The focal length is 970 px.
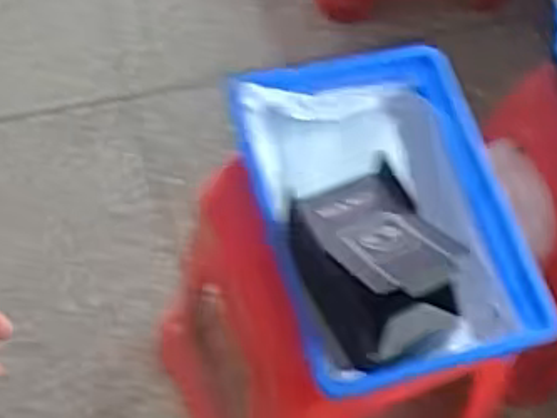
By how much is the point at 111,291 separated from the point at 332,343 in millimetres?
636

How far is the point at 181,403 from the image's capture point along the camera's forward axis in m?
1.36

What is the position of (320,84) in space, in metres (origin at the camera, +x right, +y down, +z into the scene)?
(0.046, -0.134, 1.048)

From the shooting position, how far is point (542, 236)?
4.184 feet

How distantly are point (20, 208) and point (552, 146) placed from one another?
2.622ft

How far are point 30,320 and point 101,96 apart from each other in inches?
15.61

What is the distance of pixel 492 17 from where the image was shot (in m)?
1.63

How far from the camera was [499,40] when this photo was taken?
164.5 centimetres

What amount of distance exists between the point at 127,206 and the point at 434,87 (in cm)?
61.7

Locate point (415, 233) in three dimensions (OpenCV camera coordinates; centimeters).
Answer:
(12.4, 2.2, 87.4)

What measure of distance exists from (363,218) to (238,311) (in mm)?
299

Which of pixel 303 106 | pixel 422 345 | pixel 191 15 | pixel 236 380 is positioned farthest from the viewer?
pixel 191 15

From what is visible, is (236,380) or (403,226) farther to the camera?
(236,380)

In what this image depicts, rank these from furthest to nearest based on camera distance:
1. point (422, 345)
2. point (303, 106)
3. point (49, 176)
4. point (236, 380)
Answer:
1. point (49, 176)
2. point (236, 380)
3. point (303, 106)
4. point (422, 345)

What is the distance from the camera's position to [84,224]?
1.51 metres

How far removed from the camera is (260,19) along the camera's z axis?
169.9 cm

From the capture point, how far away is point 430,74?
3.518 ft

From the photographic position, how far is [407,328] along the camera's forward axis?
34.25 inches

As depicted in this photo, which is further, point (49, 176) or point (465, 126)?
point (49, 176)

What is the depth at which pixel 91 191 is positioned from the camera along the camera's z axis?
60.40 inches

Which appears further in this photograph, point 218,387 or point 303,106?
point 218,387

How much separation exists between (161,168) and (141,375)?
33.7 centimetres

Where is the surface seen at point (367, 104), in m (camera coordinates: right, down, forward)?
(0.098, -0.116, 1.073)
